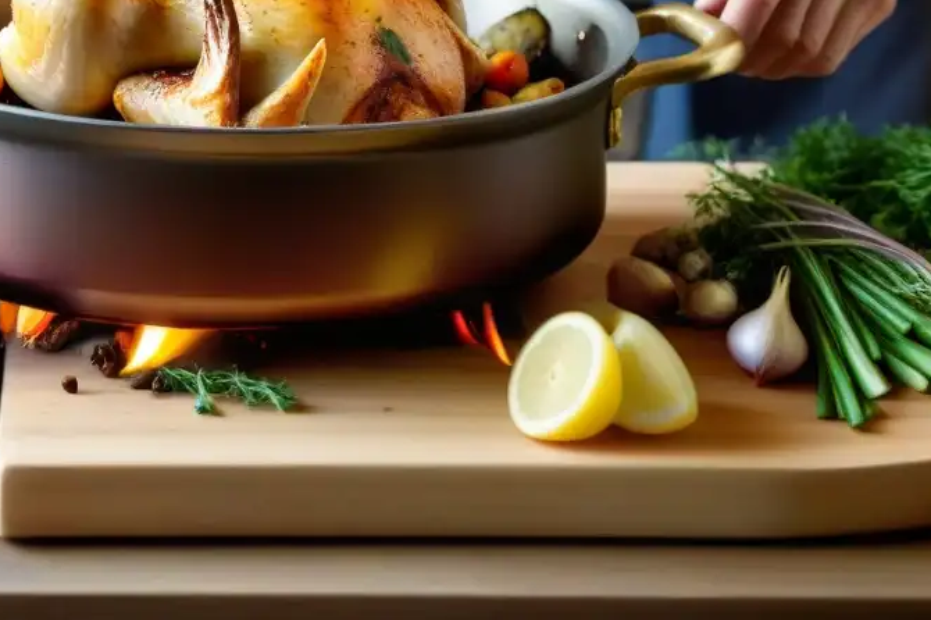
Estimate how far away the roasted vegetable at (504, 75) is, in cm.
133.5
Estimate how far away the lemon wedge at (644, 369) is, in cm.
106.9
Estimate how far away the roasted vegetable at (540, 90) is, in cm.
128.9
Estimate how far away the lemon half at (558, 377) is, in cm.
106.2
